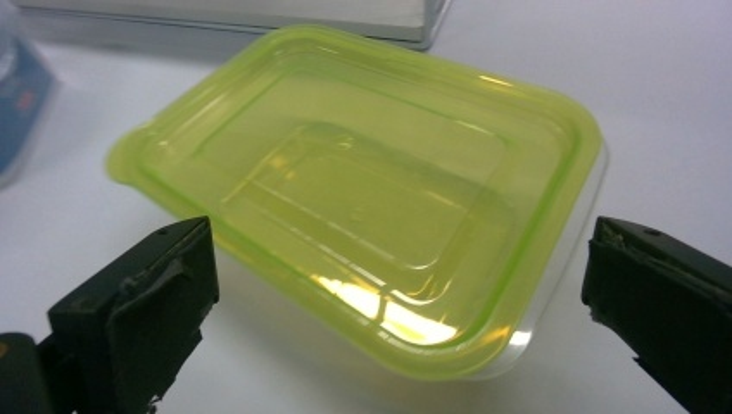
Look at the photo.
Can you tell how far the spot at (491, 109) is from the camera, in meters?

approx. 0.205 m

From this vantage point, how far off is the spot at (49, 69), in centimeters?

approx. 25.8 cm

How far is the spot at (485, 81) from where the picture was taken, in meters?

approx. 0.216 m

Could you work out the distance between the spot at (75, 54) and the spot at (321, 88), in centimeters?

approx. 21.5 cm

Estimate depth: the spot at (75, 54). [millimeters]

approx. 291 mm

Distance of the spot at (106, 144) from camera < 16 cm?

nope

